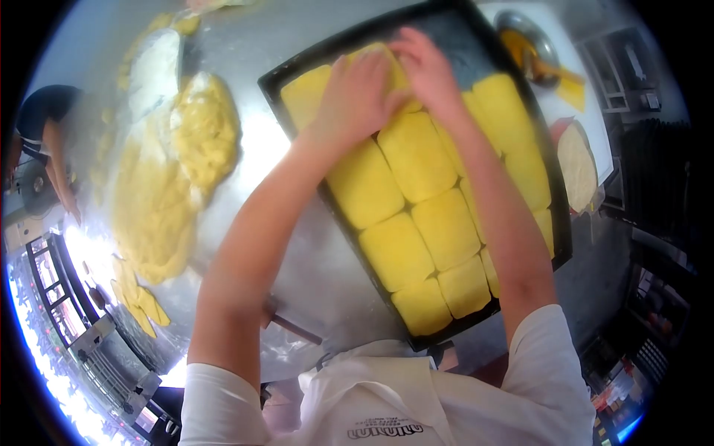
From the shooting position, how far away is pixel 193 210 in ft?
1.194

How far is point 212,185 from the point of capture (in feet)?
1.170

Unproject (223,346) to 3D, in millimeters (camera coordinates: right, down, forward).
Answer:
(-130, 130, 174)

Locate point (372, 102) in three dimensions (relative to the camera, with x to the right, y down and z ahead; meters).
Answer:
(0.024, -0.144, 0.261)

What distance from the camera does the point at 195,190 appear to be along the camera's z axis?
1.131 ft

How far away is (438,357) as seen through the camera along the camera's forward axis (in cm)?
64.9

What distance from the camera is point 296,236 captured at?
416 millimetres

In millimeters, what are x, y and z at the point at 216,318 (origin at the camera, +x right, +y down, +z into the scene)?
(-138, 102, 185)

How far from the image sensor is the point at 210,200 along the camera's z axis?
1.225 feet

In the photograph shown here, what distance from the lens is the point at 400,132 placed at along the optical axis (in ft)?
1.089

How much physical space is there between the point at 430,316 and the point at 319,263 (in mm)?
243

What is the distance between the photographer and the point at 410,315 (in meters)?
0.407

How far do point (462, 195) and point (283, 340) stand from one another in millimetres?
487

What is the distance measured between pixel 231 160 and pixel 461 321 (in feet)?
1.772

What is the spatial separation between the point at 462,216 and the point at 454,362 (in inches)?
26.72

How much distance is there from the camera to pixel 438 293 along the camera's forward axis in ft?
1.299
